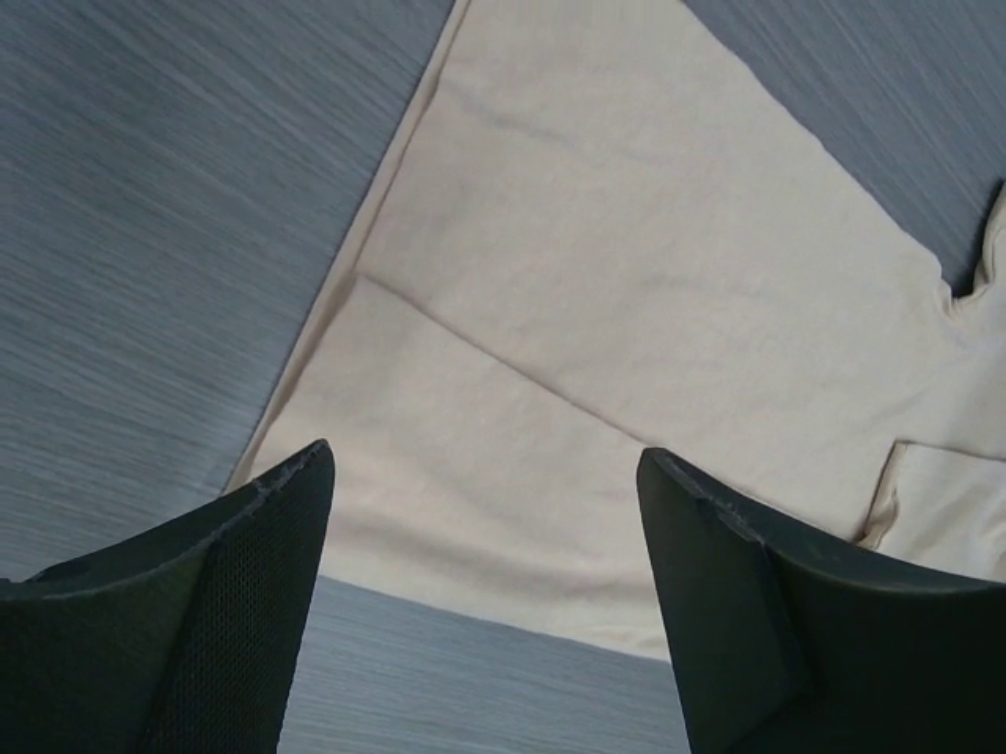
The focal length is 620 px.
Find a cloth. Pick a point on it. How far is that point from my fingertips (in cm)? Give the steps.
Where the fingertips would meet: pixel (490, 456), depth ≈ 14.9 cm
Cloth: pixel (645, 258), depth ≈ 32.2 cm
Ahead = object depth - fingertip depth = 32.2 - 14.9 = 17.3 cm
Right of the fingertips ≈ 7.7 cm
Down from the fingertips ≈ -8.2 cm
Distance = sqrt(ahead^2 + right^2 + down^2) = sqrt(17.3^2 + 7.7^2 + (-8.2)^2) = 20.6 cm
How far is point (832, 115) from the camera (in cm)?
35.4
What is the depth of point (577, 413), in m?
0.33
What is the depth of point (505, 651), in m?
0.34
